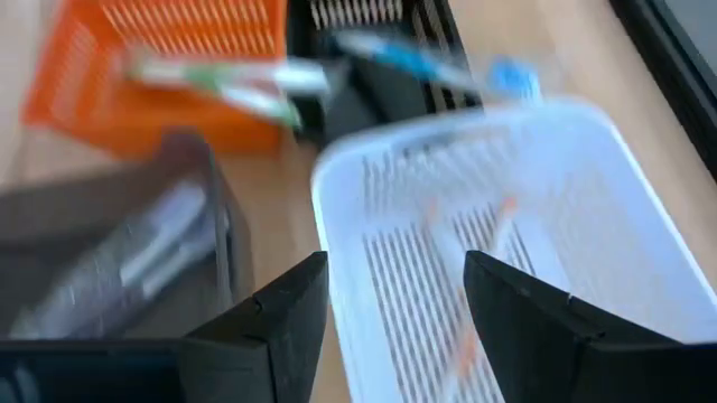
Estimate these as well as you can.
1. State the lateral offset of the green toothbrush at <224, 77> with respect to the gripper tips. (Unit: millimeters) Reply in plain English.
The lateral move that lines the hand up with the green toothbrush at <224, 77> is 94 millimeters left.
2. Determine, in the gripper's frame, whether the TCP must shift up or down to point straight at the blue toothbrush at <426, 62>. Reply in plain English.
In the gripper's own frame, pointing straight at the blue toothbrush at <426, 62> requires the gripper to move up.
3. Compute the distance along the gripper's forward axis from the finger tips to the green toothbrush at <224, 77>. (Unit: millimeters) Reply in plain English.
Moving straight along its axis, the tool tip reaches the level of the green toothbrush at <224, 77> after 137 millimeters.
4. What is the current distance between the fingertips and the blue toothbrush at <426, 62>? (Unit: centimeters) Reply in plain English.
From the end effector fingertips to the blue toothbrush at <426, 62> it is 15.8 centimeters.
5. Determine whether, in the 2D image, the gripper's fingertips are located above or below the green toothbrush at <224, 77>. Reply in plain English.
The gripper's fingertips appear below the green toothbrush at <224, 77> in the 2D image.
